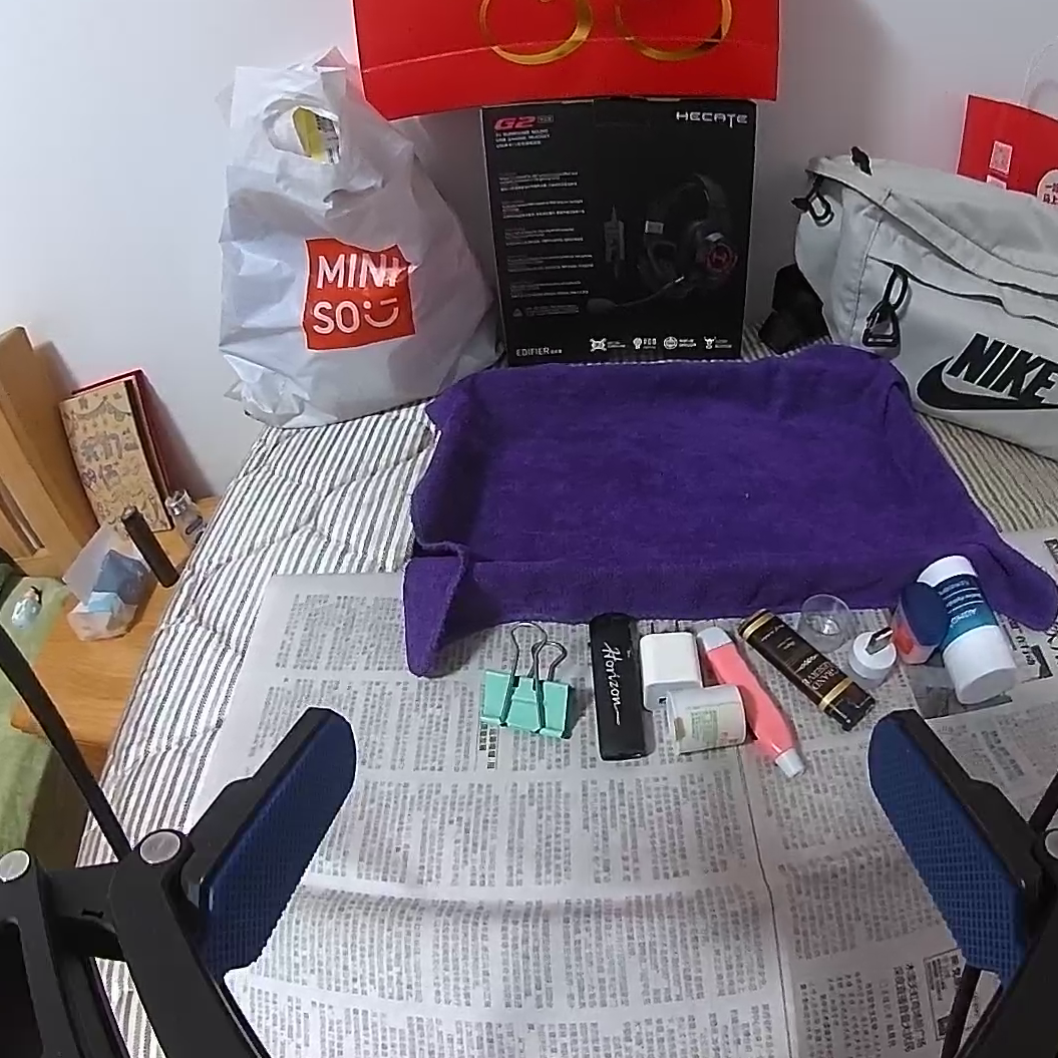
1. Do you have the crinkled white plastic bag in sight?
Yep.
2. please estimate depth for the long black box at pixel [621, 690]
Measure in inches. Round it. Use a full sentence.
The camera is separated from the long black box at pixel [621, 690] by 11 in.
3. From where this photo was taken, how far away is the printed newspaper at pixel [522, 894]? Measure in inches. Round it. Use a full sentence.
The distance between the lens and the printed newspaper at pixel [522, 894] is 9 in.
